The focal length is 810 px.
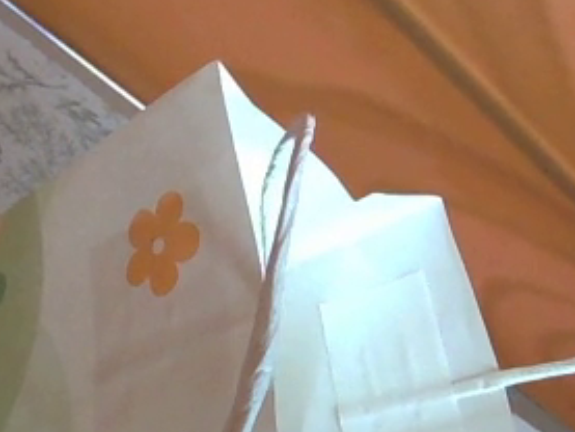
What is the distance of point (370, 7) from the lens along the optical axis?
0.56m

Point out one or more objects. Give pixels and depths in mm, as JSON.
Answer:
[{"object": "white paper bag", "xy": [119, 383], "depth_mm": 175}]

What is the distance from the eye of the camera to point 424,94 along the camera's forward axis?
61.9 cm

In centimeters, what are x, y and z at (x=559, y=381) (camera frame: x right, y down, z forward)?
(28.1, 17.2, 88.2)

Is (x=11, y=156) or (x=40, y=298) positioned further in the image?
(x=11, y=156)

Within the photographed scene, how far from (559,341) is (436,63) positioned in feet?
1.23

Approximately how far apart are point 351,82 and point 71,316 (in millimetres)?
444

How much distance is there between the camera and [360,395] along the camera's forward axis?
26.2 centimetres

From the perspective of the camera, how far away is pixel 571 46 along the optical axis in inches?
22.89

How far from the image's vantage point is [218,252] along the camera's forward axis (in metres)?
0.17

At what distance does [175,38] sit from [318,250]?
0.38 m

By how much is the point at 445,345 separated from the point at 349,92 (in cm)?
38.8

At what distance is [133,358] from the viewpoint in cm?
17.5

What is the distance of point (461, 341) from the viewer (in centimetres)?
25.6

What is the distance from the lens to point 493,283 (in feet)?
2.55

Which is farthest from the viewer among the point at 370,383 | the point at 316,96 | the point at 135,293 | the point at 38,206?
the point at 316,96

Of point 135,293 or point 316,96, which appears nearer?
point 135,293

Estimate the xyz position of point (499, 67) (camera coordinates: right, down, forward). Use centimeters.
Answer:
(15.1, -10.7, 59.8)
